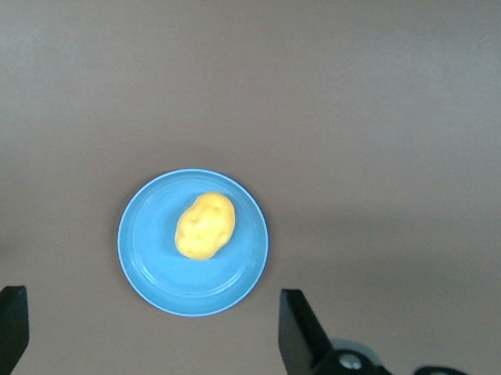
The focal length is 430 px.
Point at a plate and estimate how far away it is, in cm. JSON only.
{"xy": [182, 285], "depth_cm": 59.0}
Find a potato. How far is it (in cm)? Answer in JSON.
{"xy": [204, 228], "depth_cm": 54.1}
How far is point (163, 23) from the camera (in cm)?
57.7
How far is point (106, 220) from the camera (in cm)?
59.5
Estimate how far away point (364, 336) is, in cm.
59.9
